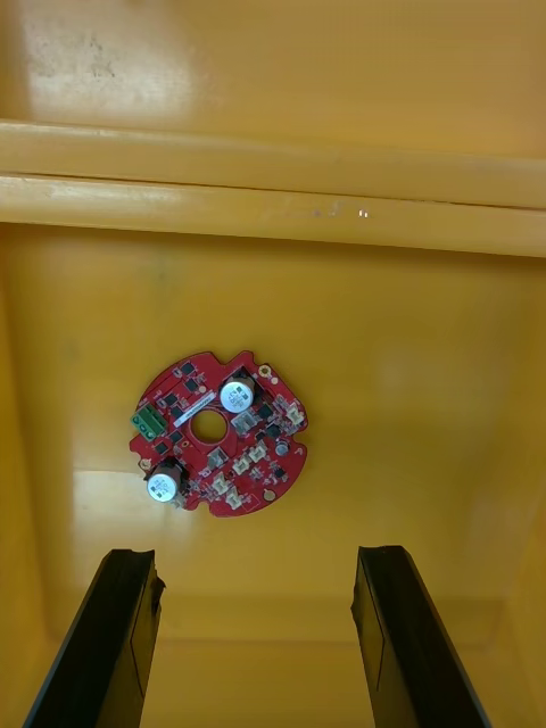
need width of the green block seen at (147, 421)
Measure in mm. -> It measures about 17 mm.
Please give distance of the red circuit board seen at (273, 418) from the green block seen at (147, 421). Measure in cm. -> Around 6.6 cm, point to point.
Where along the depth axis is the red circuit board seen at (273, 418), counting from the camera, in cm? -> 23.1 cm, roughly.
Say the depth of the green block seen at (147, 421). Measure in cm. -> 23.3 cm, roughly.
